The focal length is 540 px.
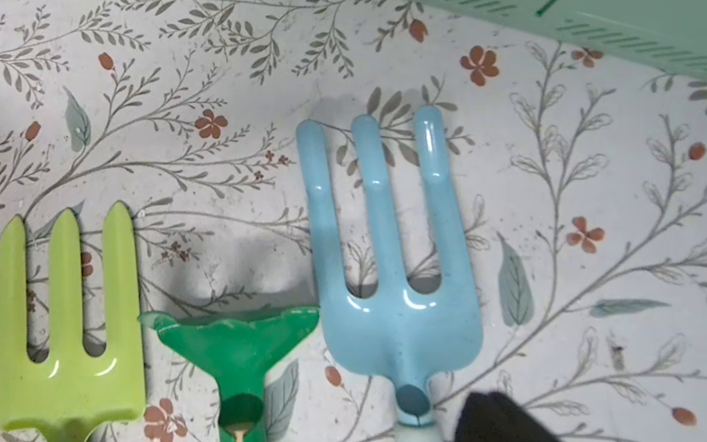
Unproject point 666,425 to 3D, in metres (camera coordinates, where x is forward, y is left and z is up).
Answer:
(0.270, -0.117, -0.071)

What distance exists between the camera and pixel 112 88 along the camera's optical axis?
25.2cm

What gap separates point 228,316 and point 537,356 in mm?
131

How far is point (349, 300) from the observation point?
252 millimetres

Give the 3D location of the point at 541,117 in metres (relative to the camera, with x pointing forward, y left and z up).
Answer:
(0.273, -0.082, 0.047)

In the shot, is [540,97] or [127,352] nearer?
[127,352]

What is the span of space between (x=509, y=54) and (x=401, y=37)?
0.163 feet

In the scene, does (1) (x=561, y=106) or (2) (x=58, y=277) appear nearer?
(2) (x=58, y=277)

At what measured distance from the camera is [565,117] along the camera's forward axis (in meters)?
0.274

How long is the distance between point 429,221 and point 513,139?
53 mm

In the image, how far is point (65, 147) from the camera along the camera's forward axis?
9.76 inches

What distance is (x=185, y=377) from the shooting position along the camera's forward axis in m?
0.249

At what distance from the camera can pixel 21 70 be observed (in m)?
0.247

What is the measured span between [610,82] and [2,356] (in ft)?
1.000

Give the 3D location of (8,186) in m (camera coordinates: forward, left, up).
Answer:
(0.243, 0.174, 0.013)

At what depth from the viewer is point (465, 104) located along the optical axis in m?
0.270

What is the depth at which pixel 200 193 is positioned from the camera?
25.4cm

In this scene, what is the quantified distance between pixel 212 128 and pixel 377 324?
0.112 metres

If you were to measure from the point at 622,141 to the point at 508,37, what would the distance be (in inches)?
2.51

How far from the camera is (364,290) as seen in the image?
260 mm
